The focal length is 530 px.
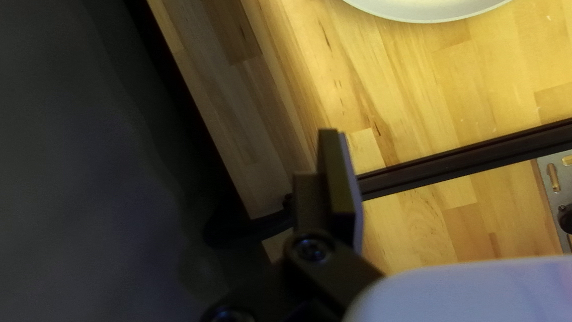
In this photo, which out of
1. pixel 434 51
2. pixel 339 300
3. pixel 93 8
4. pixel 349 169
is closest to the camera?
pixel 339 300

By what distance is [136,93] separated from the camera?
620mm

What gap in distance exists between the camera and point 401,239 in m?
0.536

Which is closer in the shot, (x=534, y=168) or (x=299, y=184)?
(x=299, y=184)

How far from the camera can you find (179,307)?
574 mm

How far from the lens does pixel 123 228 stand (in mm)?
528

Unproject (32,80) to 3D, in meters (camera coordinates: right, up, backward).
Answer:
(-0.229, 0.073, -0.470)

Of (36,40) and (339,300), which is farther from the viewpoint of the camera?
(36,40)

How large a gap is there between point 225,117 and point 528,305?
0.458m

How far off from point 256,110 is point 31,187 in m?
0.209

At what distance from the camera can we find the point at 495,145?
472 millimetres

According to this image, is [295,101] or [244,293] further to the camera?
[295,101]

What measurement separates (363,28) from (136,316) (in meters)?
0.343

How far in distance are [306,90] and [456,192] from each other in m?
0.172

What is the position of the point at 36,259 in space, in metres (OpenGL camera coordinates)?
(-0.200, -0.078, -0.419)

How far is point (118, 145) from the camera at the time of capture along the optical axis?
1.835 ft

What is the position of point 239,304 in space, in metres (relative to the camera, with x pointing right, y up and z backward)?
(-0.009, -0.026, -0.097)

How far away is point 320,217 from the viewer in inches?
4.62

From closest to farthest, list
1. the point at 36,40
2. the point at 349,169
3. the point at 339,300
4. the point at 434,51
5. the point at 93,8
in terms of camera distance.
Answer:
the point at 339,300 < the point at 349,169 < the point at 434,51 < the point at 36,40 < the point at 93,8

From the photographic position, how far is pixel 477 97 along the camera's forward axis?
1.512ft

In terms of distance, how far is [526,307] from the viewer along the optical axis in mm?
72

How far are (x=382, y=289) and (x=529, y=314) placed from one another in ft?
0.063

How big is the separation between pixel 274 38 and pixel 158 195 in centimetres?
24.0
